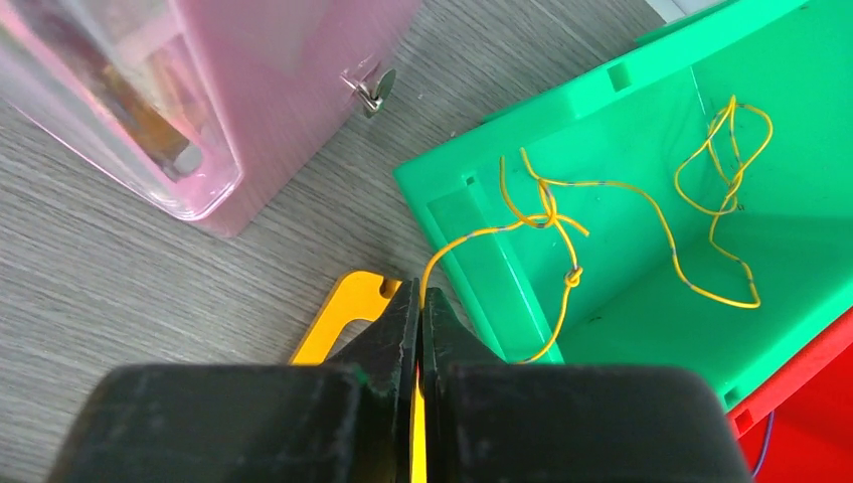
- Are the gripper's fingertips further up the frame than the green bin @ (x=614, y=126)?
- No.
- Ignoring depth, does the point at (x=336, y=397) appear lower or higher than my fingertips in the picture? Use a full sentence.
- The point at (x=336, y=397) is lower in the picture.
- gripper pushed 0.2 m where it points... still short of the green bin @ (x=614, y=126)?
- no
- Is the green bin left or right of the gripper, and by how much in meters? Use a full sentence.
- In the left-right direction, the green bin is displaced from the claw by 0.092 m right.
